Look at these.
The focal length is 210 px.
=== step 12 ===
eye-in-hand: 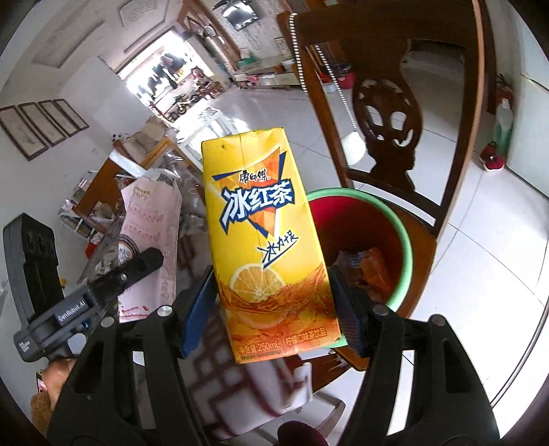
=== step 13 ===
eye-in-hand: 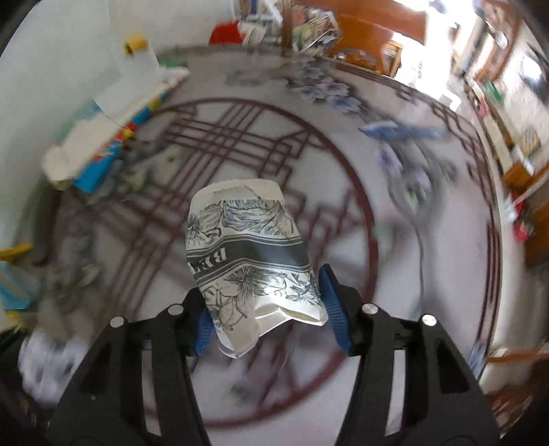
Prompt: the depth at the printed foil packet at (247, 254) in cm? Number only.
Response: 9.1

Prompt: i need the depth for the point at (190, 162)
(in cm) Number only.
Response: 23.6

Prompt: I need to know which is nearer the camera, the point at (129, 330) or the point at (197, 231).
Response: point at (129, 330)

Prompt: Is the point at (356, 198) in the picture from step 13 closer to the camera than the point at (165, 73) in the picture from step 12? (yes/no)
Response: Yes.

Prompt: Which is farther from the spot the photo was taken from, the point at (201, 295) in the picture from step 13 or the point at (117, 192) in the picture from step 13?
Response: point at (117, 192) in the picture from step 13

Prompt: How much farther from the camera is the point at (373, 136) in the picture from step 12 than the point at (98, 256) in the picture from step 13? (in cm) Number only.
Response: 23.5

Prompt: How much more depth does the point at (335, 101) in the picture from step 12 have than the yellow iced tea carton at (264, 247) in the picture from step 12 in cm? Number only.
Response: 161.9

